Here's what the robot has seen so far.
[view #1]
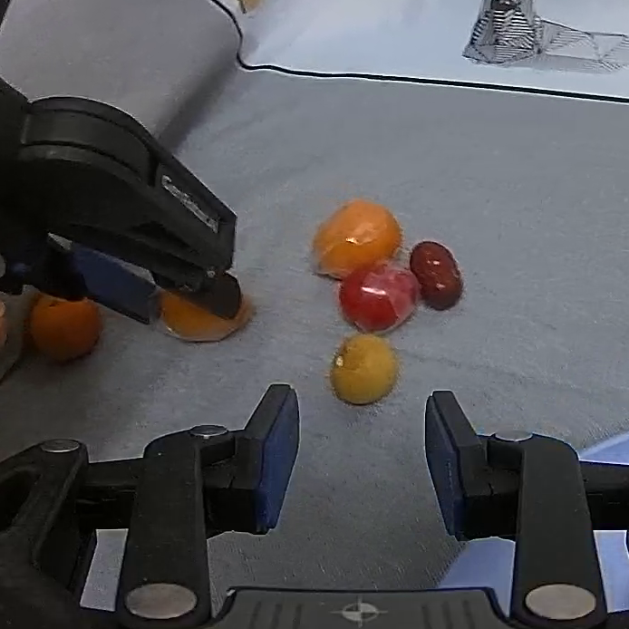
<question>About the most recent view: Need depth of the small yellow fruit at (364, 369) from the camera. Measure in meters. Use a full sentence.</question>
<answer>The picture puts the small yellow fruit at (364, 369) at a depth of 0.268m.</answer>
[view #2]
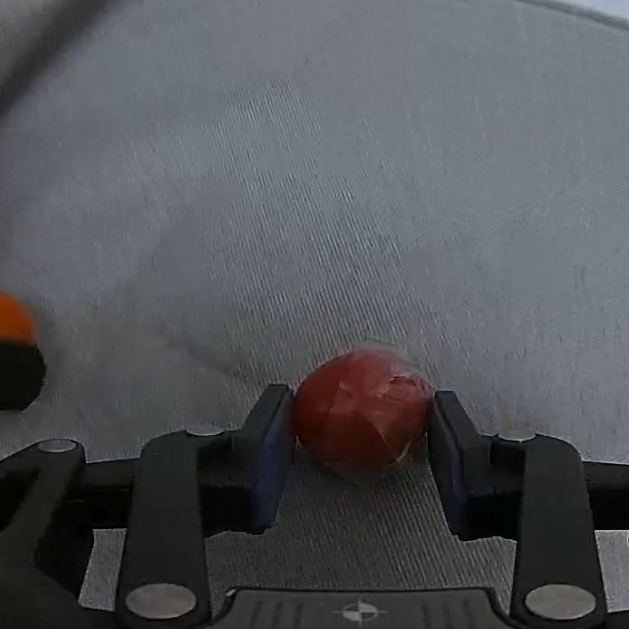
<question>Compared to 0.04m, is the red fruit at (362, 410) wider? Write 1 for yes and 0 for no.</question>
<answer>0</answer>
